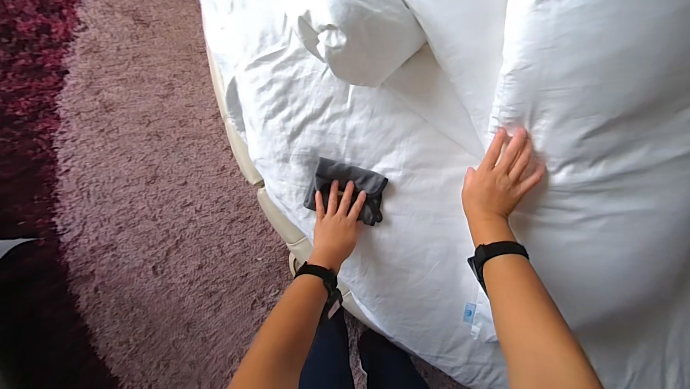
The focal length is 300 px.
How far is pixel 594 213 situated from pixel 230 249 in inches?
39.01

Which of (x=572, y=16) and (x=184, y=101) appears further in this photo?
(x=184, y=101)

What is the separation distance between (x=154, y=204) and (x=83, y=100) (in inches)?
15.50

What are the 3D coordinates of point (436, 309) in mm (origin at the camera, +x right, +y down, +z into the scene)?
(195, 245, 645)

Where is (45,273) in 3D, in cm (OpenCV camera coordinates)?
(-88.4, 23.3, 89.5)

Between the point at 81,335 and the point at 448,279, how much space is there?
3.686 feet

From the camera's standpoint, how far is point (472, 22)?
1.475 ft

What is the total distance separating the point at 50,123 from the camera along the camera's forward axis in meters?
0.960

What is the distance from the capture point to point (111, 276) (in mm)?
969

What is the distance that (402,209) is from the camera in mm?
615

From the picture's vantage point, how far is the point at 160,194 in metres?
1.011

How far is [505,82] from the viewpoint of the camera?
42.4cm

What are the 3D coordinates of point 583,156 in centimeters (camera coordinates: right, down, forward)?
(35.2, -5.6, 44.7)

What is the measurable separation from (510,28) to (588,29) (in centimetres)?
8.4

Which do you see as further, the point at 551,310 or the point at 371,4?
the point at 371,4

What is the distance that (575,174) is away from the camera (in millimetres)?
461

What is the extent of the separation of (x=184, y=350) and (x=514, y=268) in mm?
1092

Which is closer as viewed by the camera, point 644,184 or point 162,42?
point 644,184

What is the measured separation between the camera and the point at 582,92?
40.1cm

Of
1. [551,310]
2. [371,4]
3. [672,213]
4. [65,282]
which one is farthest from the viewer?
[65,282]

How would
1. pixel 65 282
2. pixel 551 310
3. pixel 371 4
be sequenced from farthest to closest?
pixel 65 282, pixel 371 4, pixel 551 310

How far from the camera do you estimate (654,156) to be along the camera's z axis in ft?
1.473

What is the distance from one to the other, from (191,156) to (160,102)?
0.196m
